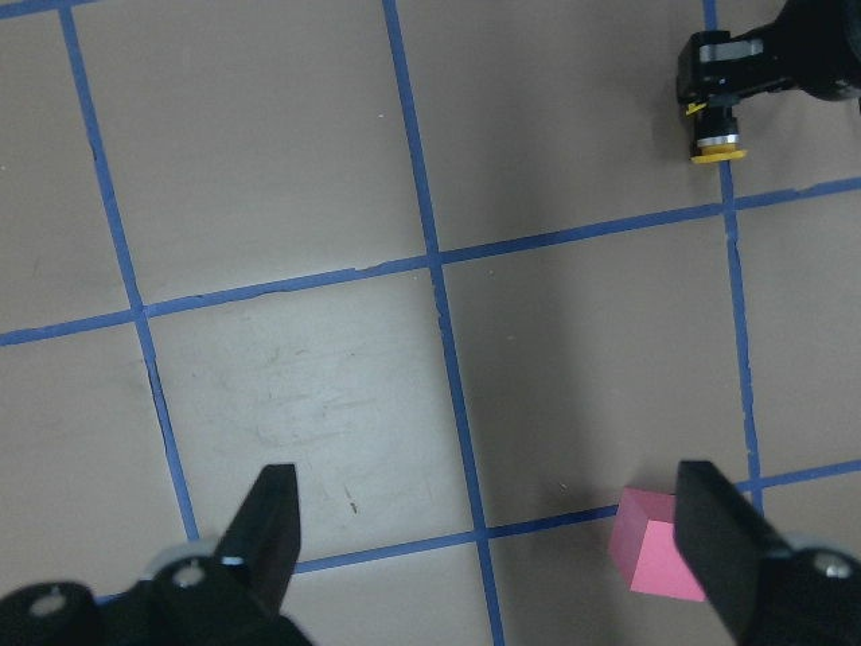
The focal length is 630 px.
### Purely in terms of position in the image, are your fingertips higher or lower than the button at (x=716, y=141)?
Lower

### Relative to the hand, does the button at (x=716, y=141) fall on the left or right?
Right

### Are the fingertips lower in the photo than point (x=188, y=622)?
No

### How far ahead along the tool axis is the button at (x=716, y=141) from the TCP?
0.332 metres

